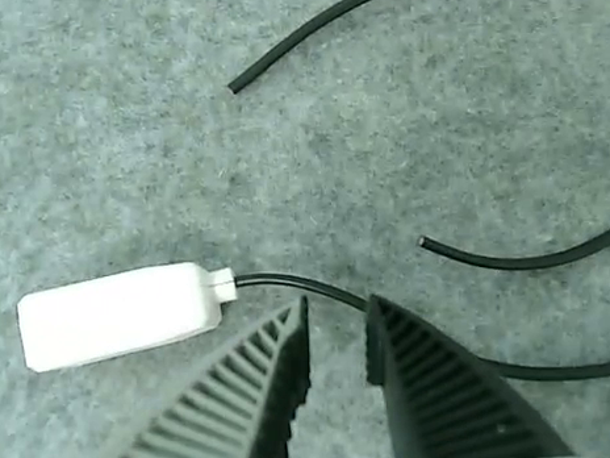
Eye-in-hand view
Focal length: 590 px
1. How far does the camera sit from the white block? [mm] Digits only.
163
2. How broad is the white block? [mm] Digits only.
22
